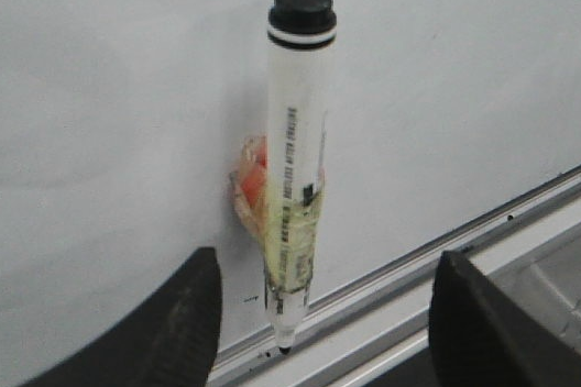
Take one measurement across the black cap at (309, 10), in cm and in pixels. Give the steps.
Physical size ≈ 1.3 cm
Endpoints: (270, 10), (331, 10)
Size in pixels = 331 − 270 = 61 px
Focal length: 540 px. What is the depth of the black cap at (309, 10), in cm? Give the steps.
Distance from the camera = focal length × physical size ÷ size in pixels = 540 × 1.3 ÷ 61 = 11.5 cm
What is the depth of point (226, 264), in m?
0.192
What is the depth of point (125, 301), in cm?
17.6
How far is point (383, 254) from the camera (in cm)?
24.5
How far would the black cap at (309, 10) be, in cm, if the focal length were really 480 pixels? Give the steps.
Distance from the camera = focal length × physical size ÷ size in pixels = 480 × 1.3 ÷ 61 = 10.2 cm
